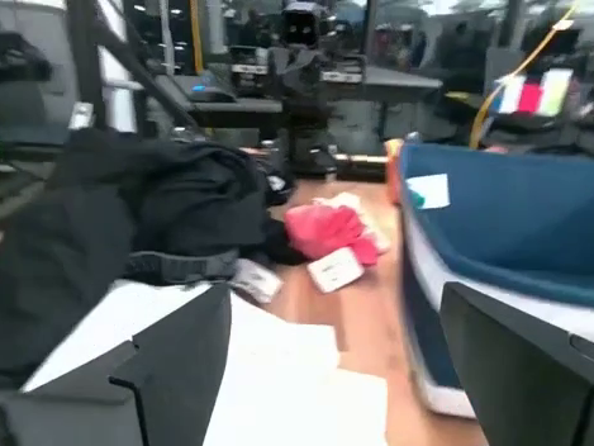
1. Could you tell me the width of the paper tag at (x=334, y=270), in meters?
0.036m.
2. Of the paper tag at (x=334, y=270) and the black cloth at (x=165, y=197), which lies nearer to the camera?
The black cloth.
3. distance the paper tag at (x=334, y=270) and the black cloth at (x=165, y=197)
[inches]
7.6in.
